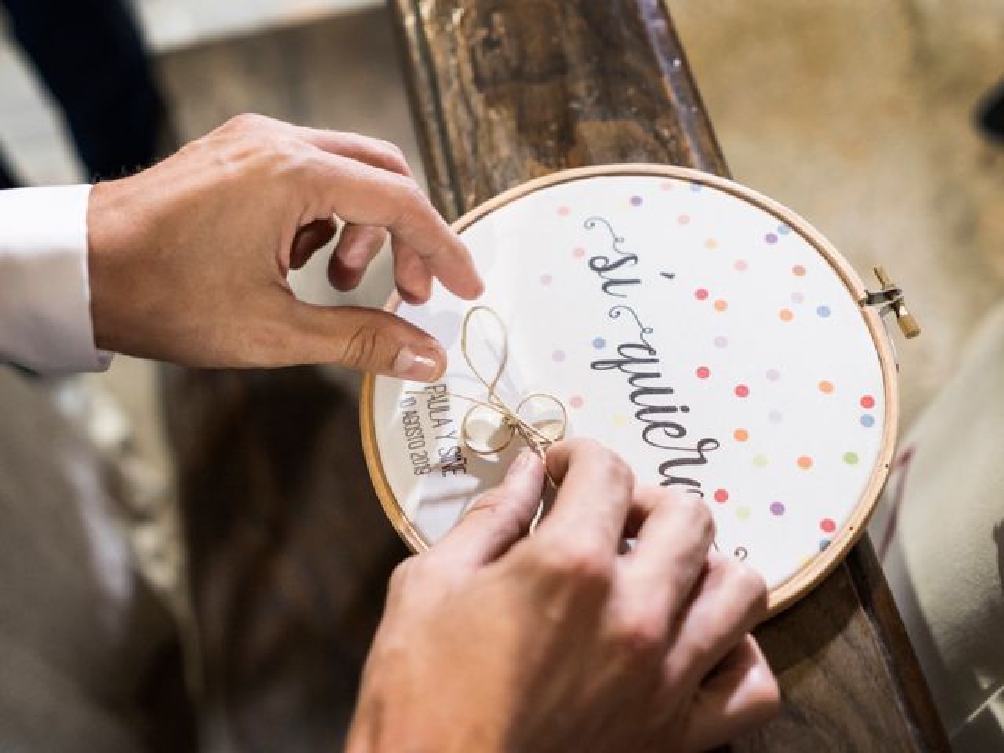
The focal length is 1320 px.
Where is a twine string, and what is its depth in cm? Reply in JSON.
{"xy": [502, 408], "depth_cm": 48.9}
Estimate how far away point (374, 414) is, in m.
0.501
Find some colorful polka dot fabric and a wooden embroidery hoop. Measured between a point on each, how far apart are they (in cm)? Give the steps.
Colorful polka dot fabric: pixel (661, 360), depth ≈ 49.6 cm
Wooden embroidery hoop: pixel (816, 243), depth ≈ 51.2 cm
Gap across the image ≈ 7.7 cm
Depth gap = 51.2 - 49.6 = 1.6 cm
Total distance = sqrt(gap across the image^2 + depth gap^2) = sqrt(7.7^2 + 1.6^2) = 7.9 cm
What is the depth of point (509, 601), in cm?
41.4
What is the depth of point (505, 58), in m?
0.581
